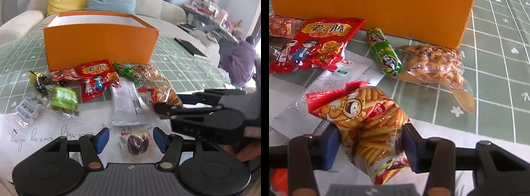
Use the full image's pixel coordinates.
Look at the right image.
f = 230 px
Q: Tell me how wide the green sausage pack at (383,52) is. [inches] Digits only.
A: 0.9
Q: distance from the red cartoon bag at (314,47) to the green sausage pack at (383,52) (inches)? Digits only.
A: 3.0
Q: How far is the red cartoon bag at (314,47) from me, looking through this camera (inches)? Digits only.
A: 9.5
